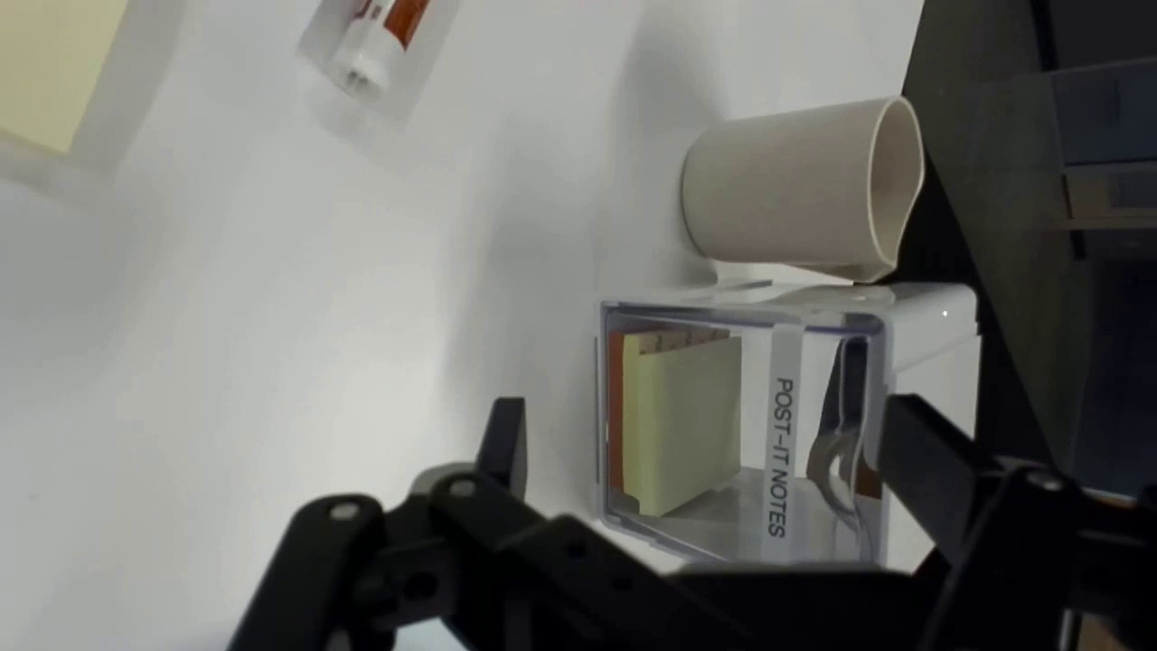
Hey, how wide's the beige cup at (805, 177)? Reply in plain English.
Maybe 8.0 cm.
Figure out the length of the beige cup at (805, 177). Reply in plain English.
My estimate is 12.3 cm.
So how far away from us is the beige cup at (805, 177) in this picture? Reply in plain English.
31.0 cm or so.
